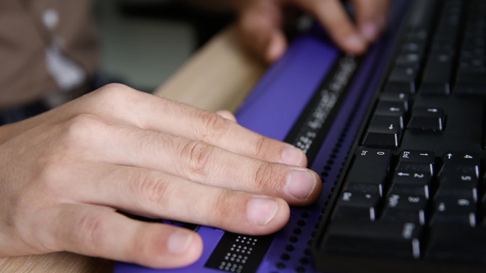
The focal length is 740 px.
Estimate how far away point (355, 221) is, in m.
0.267
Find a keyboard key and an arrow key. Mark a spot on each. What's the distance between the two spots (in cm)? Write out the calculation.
Keyboard key: pixel (373, 239), depth ≈ 26.0 cm
Arrow key: pixel (382, 134), depth ≈ 31.2 cm
Difference in the image plane ≈ 3.9 cm
Depth difference = 31.2 − 26.0 = 5.2 cm
Total distance = √(difference in the image plane² + depth difference²) = √(3.9² + 5.2²) = 6.5 cm
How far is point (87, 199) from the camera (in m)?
0.291
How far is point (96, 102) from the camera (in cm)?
32.4
